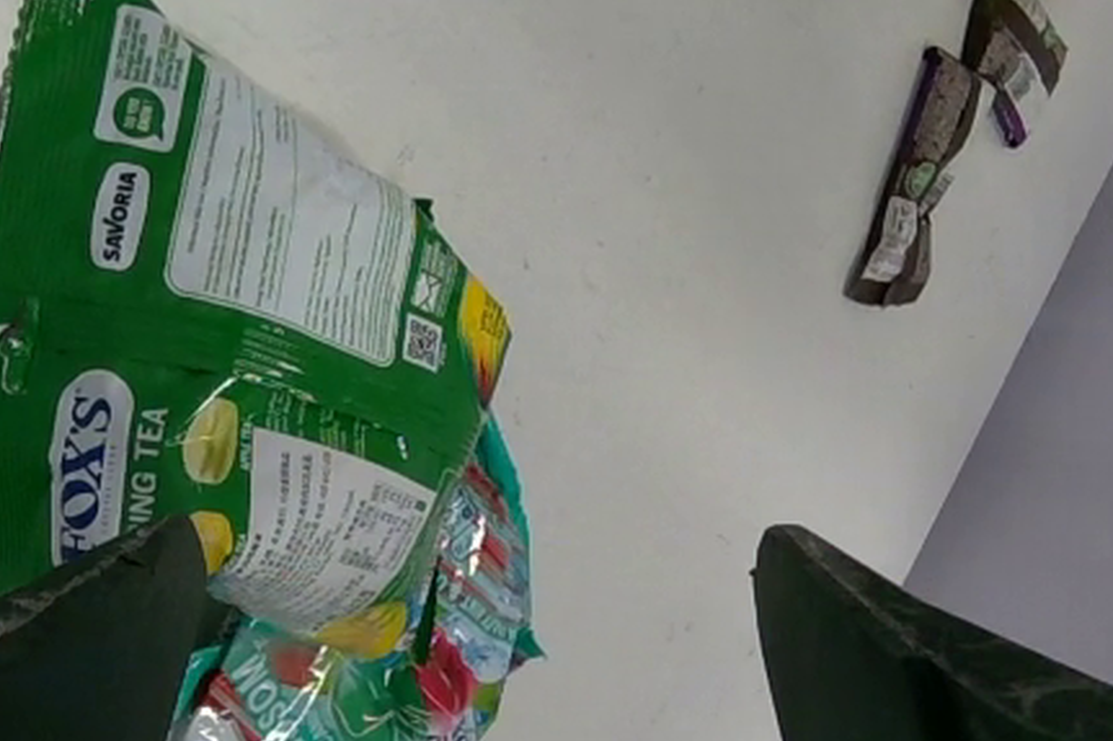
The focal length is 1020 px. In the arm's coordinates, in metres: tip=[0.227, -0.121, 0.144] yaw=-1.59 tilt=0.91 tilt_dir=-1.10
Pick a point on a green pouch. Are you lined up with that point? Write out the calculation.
Green pouch: pixel (223, 409)
Where the gripper would land if it went straight down: (175, 385)
Gap right in the image ≈ 0.007 m
Gap up in the image ≈ -0.007 m
Image right, in the arm's axes = (cos(yaw), sin(yaw)) = (cos(-1.59), sin(-1.59)) = (-0.019, -1.000)
Image up, in the arm's axes = (-sin(yaw), cos(yaw)) = (1.000, -0.019)
Move = gap right · image right + gap up · image up = 0.007 · (-0.019, -1.000) + (-0.007) · (1.000, -0.019) = (-0.007, -0.007) m
Target = tip + move = (0.227, -0.121) + (-0.007, -0.007) = (0.220, -0.128) m
Distance to move = √((-0.007)² + (-0.007)²) = 0.010 m
Lined up (within 0.02 m)? 0.010 < 0.02, so yes
